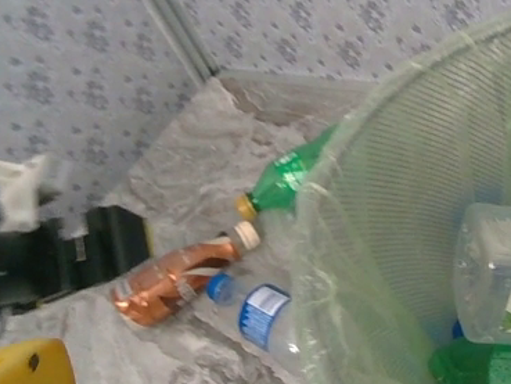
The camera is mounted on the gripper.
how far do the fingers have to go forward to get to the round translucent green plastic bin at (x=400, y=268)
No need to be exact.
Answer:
~8 inches.
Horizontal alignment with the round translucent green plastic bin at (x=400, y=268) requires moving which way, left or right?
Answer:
Right.
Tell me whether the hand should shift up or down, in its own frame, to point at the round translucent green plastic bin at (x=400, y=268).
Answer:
Down.
